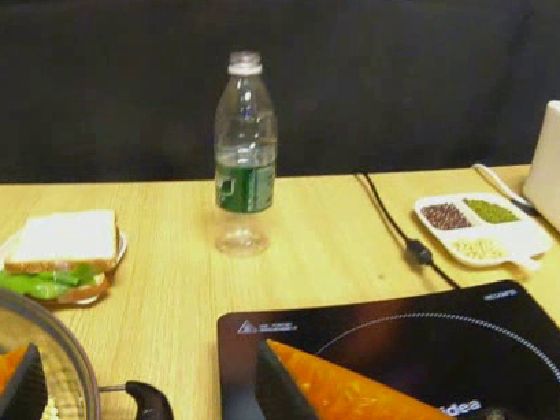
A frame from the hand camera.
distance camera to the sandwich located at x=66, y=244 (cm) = 39
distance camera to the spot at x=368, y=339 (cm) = 31
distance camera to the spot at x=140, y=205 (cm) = 57
